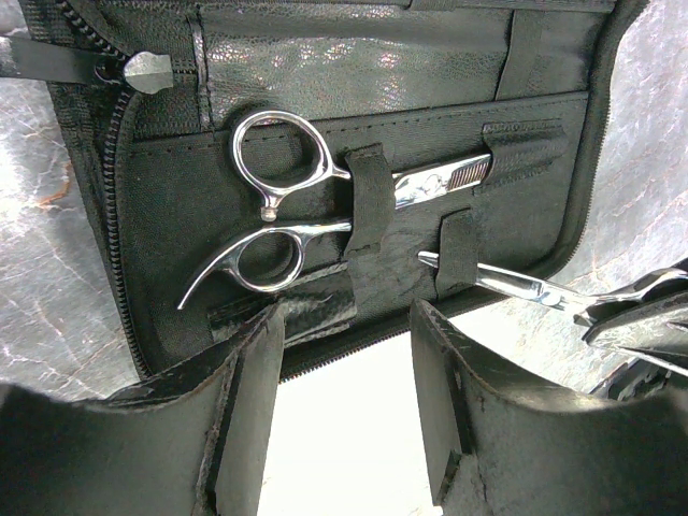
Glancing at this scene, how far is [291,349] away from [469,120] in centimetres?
11.4

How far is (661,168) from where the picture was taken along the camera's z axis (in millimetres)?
283

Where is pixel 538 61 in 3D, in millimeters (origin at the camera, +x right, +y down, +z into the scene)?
(79, -84, 176)

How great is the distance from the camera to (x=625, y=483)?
0.039m

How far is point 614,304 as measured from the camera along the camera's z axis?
0.685ft

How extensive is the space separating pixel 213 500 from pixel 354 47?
130 millimetres

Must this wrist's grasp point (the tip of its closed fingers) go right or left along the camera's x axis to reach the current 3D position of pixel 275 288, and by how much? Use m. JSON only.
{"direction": "left", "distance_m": 0.024}

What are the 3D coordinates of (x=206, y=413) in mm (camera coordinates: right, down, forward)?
(-24, 26, 71)

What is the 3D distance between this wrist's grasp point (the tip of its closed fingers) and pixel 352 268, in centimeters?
2.2

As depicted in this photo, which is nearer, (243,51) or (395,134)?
(243,51)

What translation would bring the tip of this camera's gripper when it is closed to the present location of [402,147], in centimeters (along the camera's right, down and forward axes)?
(2.1, -6.0, 0.7)

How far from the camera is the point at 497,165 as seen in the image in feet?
0.584

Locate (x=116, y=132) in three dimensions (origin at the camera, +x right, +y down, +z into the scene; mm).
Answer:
(-60, -32, 106)

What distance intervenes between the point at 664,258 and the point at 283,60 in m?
0.362

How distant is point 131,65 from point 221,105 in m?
0.025

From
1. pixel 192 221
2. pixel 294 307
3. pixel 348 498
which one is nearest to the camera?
pixel 192 221

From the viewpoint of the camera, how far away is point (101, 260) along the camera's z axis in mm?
120

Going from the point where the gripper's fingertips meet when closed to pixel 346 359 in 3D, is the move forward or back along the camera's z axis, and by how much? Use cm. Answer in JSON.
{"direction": "forward", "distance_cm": 3.9}

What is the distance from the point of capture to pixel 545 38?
0.172 metres

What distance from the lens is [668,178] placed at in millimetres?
294

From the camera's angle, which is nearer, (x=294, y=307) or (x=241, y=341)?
(x=241, y=341)

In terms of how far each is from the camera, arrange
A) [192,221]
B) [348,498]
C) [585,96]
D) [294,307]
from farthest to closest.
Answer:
[348,498] > [585,96] > [294,307] > [192,221]

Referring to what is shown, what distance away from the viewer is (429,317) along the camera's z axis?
125mm

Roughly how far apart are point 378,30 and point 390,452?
0.207m

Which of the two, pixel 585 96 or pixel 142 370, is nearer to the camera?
pixel 142 370

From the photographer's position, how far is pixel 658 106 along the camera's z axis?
0.827 feet

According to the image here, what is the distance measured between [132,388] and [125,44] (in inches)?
3.21
